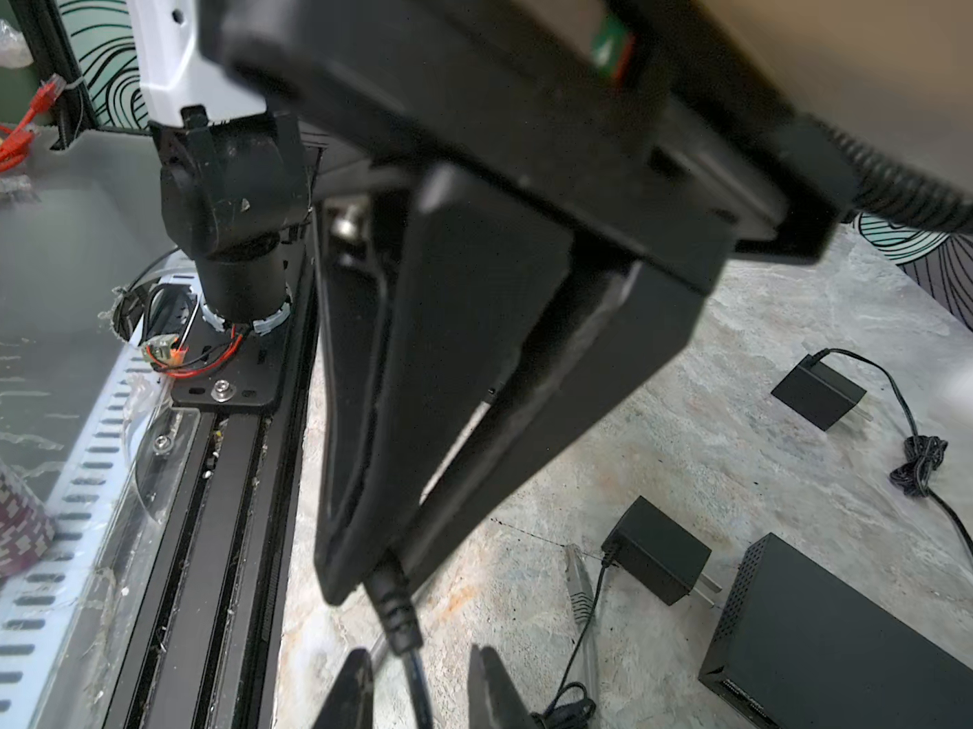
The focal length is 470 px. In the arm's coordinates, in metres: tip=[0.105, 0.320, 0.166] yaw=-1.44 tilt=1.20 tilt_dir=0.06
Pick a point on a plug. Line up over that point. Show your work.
Plug: pixel (391, 593)
Spot straight below the gripper: (414, 670)
Offset right in the image ~ -0.006 m
Offset up in the image ~ 0.008 m
Image right, in the arm's axes = (cos(yaw), sin(yaw)) = (cos(-1.44), sin(-1.44)) = (0.130, -0.991)
Image up, in the arm's axes = (-sin(yaw), cos(yaw)) = (0.991, 0.130)
Move = offset right * image right + offset up * image up = -0.006 * (0.130, -0.991) + 0.008 * (0.991, 0.130) = (0.007, 0.007) m
Target = tip + move = (0.105, 0.320) + (0.007, 0.007) = (0.112, 0.327) m
Distance to move = sqrt(0.007**2 + 0.007**2) = 0.010 m
Lined up to begin with (within 0.02 m)? 0.010 < 0.02, so yes
